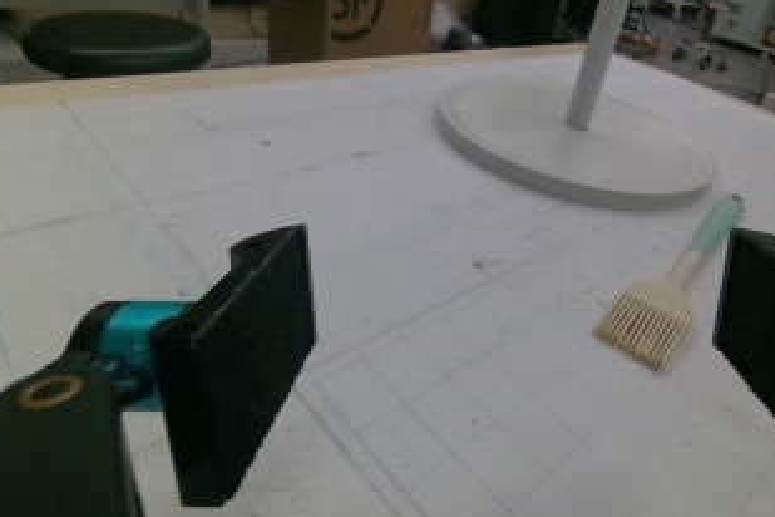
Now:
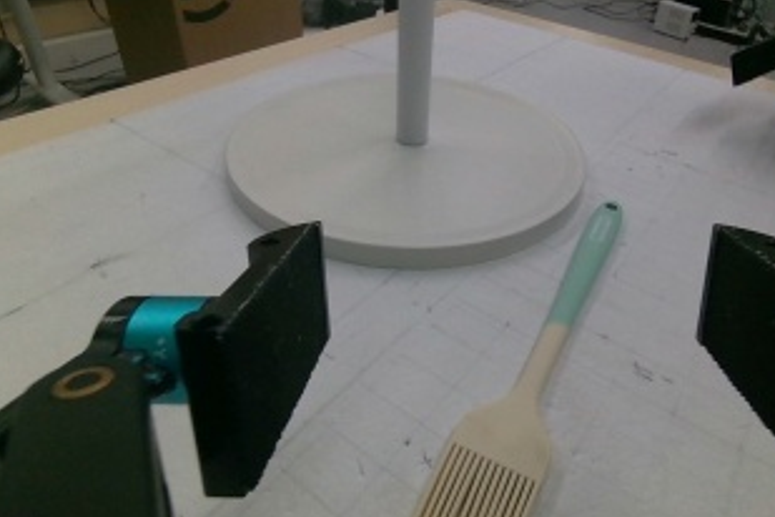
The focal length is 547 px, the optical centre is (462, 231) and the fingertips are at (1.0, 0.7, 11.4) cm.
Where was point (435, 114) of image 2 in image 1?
[592, 114]
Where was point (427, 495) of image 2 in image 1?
[607, 316]
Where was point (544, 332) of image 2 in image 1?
[685, 255]
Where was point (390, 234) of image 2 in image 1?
[567, 175]
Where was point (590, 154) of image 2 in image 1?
[718, 164]
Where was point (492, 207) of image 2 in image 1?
[643, 176]
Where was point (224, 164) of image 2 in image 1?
[437, 114]
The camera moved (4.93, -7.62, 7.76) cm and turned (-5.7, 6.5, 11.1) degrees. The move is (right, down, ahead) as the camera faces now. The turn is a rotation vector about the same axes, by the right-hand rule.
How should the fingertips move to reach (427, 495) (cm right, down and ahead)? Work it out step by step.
In image 1: (607, 316)
Lens distortion: small
With the camera's turn undone = (607, 316) rotated by (5.7, -6.5, -11.1) degrees = (550, 237)
Shift in y = 237 - 495 = -258 px
Pixels from centre = 237 - 231 = 6 px
Depth = (focal length * move down - pixels from centre * move ahead) / shift = (547 * (-7.62) - 6 * 7.76) / (-258) = (-4168.14 - 46.56) / (-258) = -4214.7 / (-258) = 16.3 cm
Right of the camera = (x - centre x) * depth / focal length = (427 - 462) * 16.3 / 547 = -1.0 cm
Down from the camera = (y - centre y) * depth / focal length = (495 - 231) * 16.3 / 547 = 7.9 cm
Offset = (right, down, depth) - fingertips = (-1.0, 7.9, 16.3) - (1.0, 0.7, 11.4) = (-2.0, 7.2, 4.9) cm
Between the fingers? no
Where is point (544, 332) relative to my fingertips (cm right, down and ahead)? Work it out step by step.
In image 1: (685, 255)
Lens distortion: small
With the camera's turn undone = (685, 255) rotated by (5.7, -6.5, -11.1) degrees = (612, 165)
Shift in y = 165 - 332 = -167 px
Pixels from centre = 165 - 231 = -66 px
Depth = (focal length * move down - pixels from centre * move ahead) / shift = (547 * (-7.62) - (-66) * 7.76) / (-167) = (-4168.14 - (-512.16)) / (-167) = -3655.98 / (-167) = 21.9 cm
Right of the camera = (x - centre x) * depth / focal length = (544 - 462) * 21.9 / 547 = 3.3 cm
Down from the camera = (y - centre y) * depth / focal length = (332 - 231) * 21.9 / 547 = 4.0 cm
Offset = (right, down, depth) - fingertips = (3.3, 4.0, 21.9) - (1.0, 0.7, 11.4) = (2.3, 3.3, 10.5) cm
Between the fingers? no
